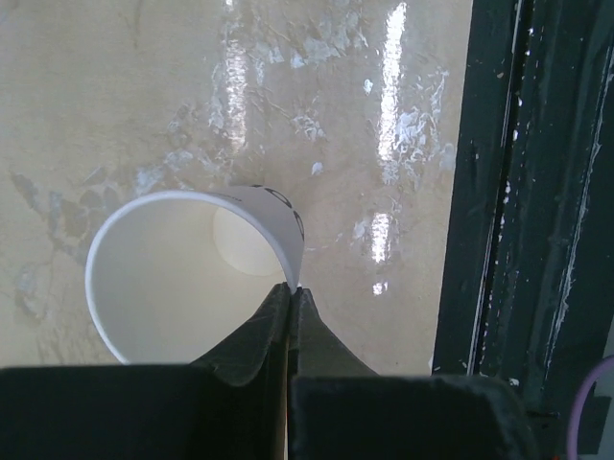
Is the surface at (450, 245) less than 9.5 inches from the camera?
No
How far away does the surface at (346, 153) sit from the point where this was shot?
11.2 inches
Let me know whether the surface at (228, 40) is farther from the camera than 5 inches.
Yes
